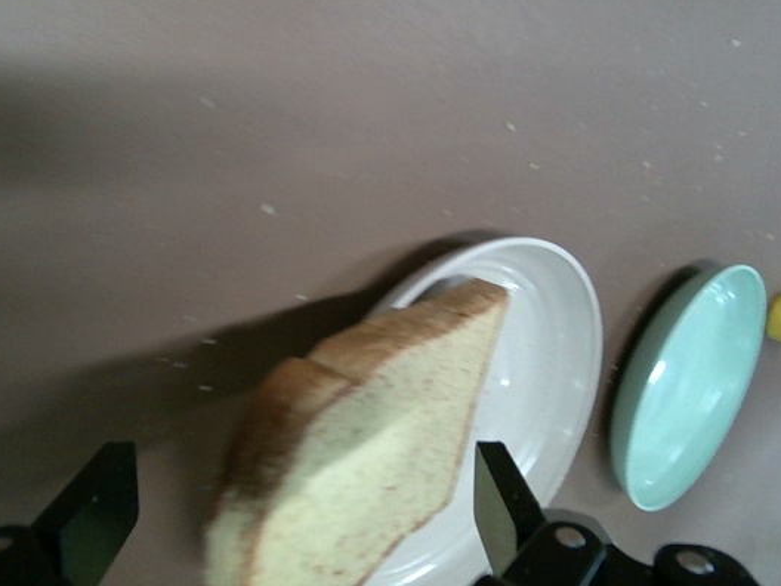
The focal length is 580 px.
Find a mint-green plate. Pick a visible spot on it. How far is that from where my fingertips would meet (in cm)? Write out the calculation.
Where the fingertips would meet: pixel (307, 453), depth ~ 16.4 cm
Mint-green plate: pixel (688, 372), depth ~ 46.5 cm
Forward = object depth - fingertip depth = 46.5 - 16.4 = 30.1 cm
Right of the fingertips ~ 29.3 cm
Down from the fingertips ~ 4.8 cm
Distance = sqrt(forward**2 + right**2 + down**2) = sqrt(30.1**2 + 29.3**2 + 4.8**2) = 42.3 cm
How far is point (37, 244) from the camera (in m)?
0.161
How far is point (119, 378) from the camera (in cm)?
18.5
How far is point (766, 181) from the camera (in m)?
0.473
